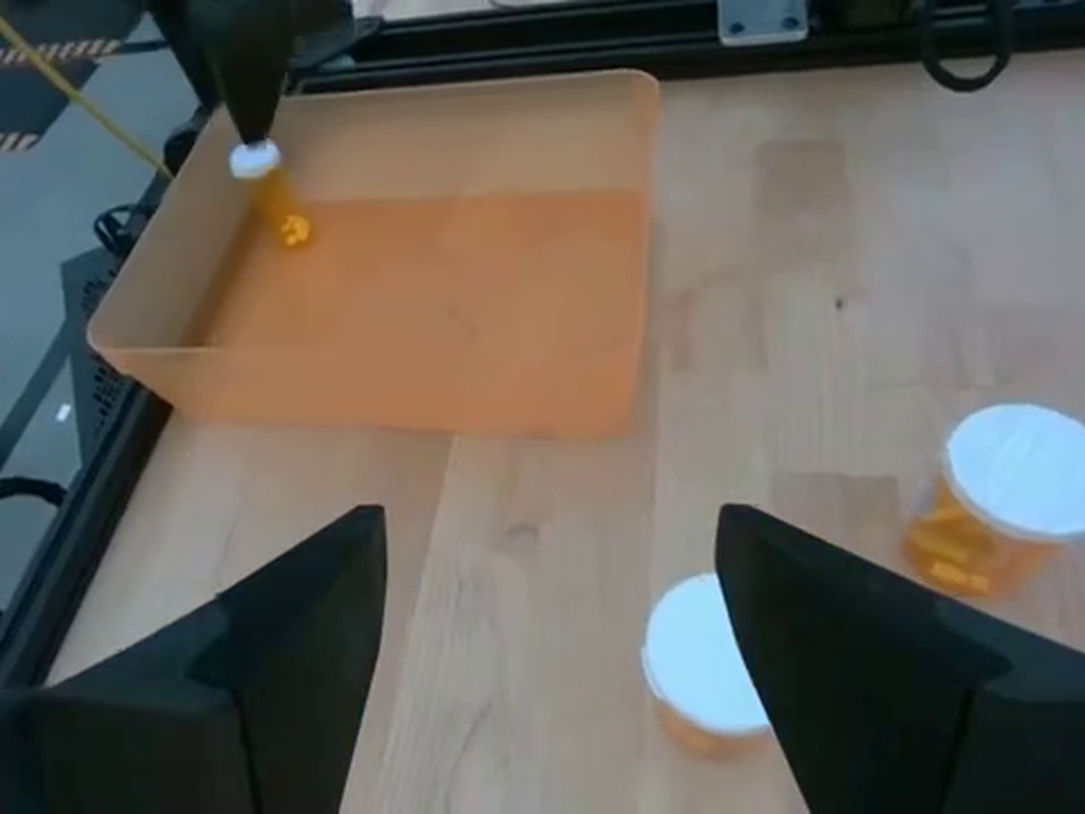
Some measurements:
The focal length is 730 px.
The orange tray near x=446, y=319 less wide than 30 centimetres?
Yes.
